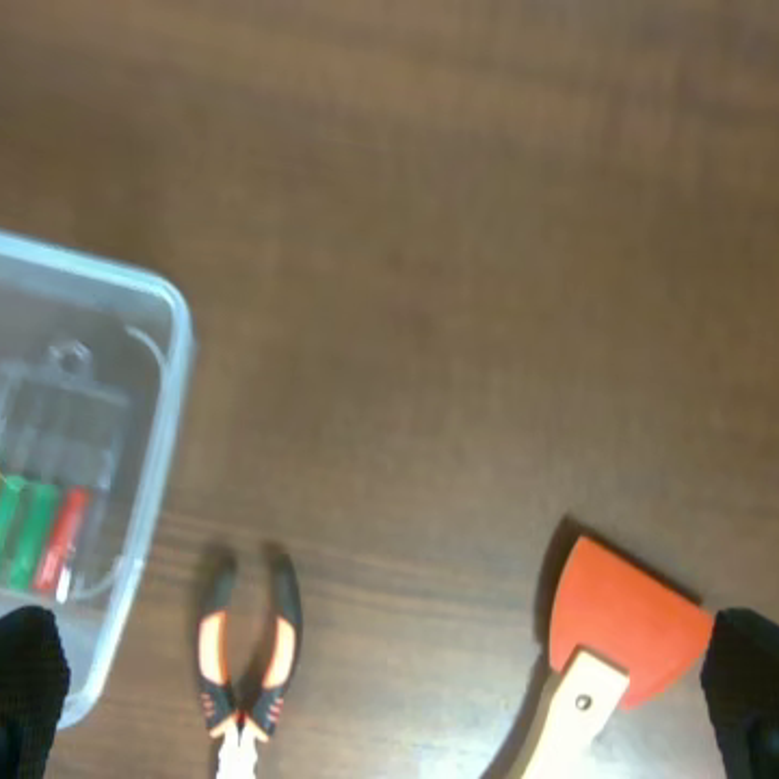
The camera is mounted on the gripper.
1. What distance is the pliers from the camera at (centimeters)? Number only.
37
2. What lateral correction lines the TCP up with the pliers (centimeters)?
left: 7
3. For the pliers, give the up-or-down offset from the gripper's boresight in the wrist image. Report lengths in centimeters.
down: 25
